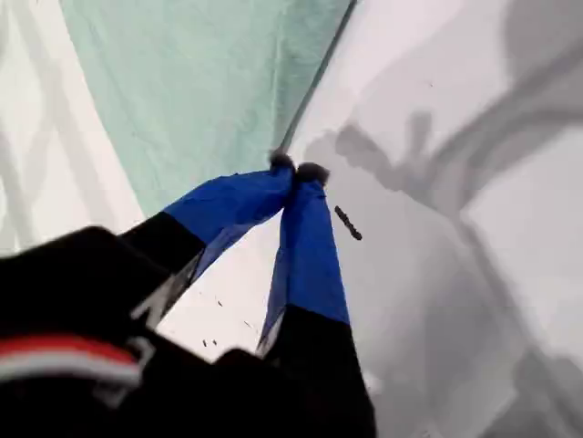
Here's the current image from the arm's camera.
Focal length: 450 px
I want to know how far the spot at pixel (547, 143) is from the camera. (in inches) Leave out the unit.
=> 5.4
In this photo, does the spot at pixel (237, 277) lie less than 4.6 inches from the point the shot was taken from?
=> no
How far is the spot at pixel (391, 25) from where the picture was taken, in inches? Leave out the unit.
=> 6.4
